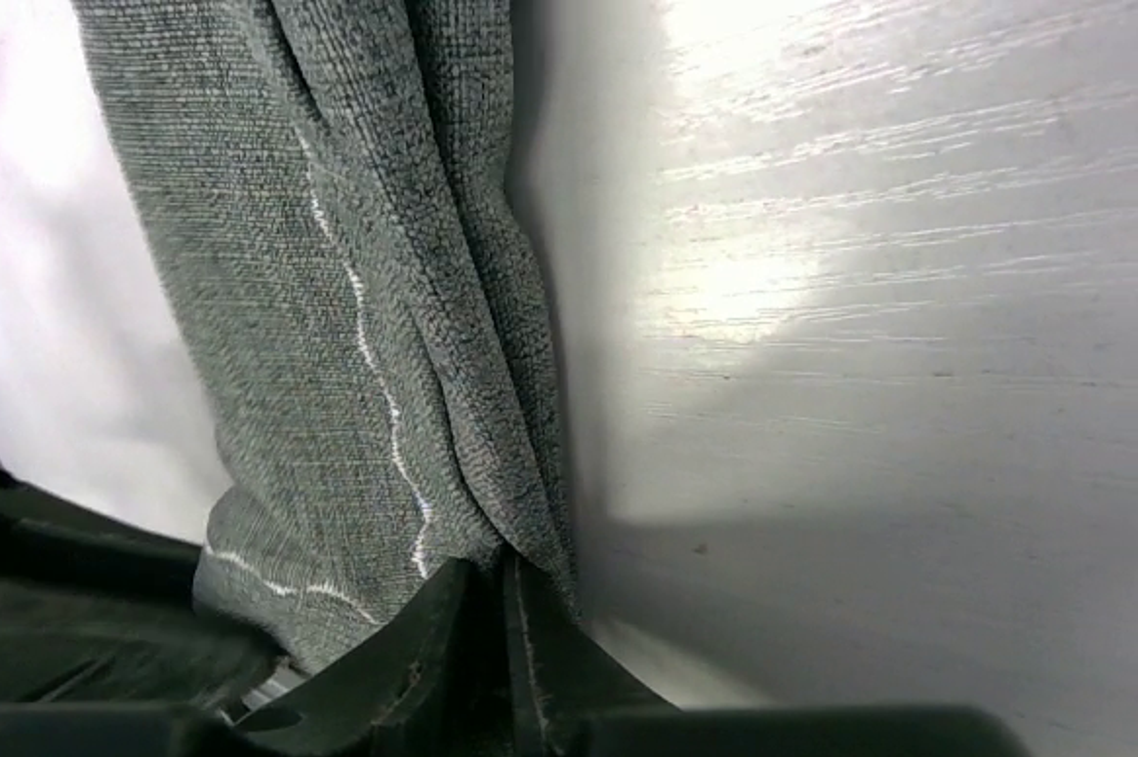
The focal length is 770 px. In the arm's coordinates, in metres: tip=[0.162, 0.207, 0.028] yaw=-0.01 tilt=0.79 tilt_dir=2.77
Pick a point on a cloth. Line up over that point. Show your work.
Cloth: pixel (311, 147)
Where the gripper would land: (519, 552)
Error right in the image: about -0.022 m
Error up in the image: about 0.077 m
Image right, in the arm's axes = (cos(yaw), sin(yaw)) = (cos(-0.01), sin(-0.01)) = (1.000, -0.010)
Image up, in the arm's axes = (-sin(yaw), cos(yaw)) = (0.010, 1.000)
Move = error right * image right + error up * image up = -0.022 * (1.000, -0.010) + 0.077 * (0.010, 1.000) = (-0.021, 0.077) m
Target = tip + move = (0.162, 0.207) + (-0.021, 0.077) = (0.141, 0.284) m
Length of the move = sqrt((-0.021)^2 + 0.077^2) = 0.080 m
Lined up to begin with (within 0.02 m)? 0.080 >= 0.02, so no
